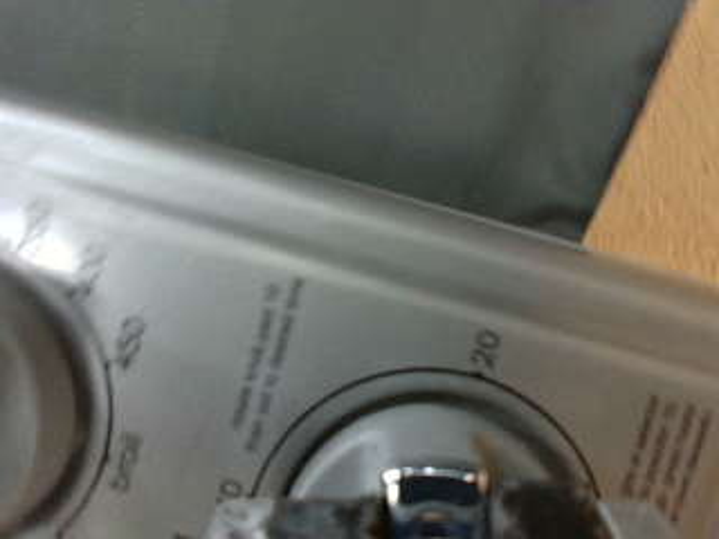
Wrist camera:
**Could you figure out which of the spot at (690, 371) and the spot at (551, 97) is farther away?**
the spot at (551, 97)

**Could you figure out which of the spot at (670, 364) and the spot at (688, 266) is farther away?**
the spot at (688, 266)

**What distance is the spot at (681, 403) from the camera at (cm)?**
8 cm

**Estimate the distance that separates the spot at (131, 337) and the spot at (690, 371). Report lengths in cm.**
7 cm

